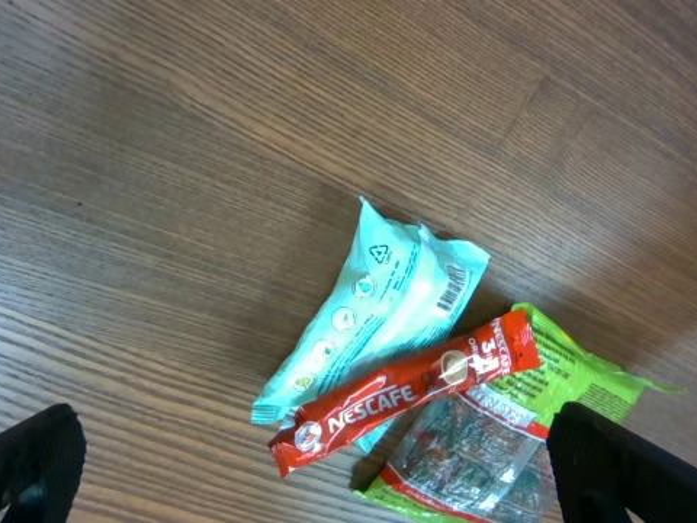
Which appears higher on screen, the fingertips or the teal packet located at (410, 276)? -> The teal packet located at (410, 276).
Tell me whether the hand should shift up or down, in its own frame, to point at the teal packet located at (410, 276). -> down
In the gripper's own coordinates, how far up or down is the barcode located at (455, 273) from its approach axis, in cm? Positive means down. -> 3.9
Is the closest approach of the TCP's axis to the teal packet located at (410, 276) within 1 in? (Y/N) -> N.
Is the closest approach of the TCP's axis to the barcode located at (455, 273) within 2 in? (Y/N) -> N.
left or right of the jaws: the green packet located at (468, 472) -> right
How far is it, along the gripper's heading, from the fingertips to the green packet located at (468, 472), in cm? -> 13.1
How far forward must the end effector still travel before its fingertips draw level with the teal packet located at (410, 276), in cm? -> 12.9
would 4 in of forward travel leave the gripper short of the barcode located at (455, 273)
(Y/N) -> Y.
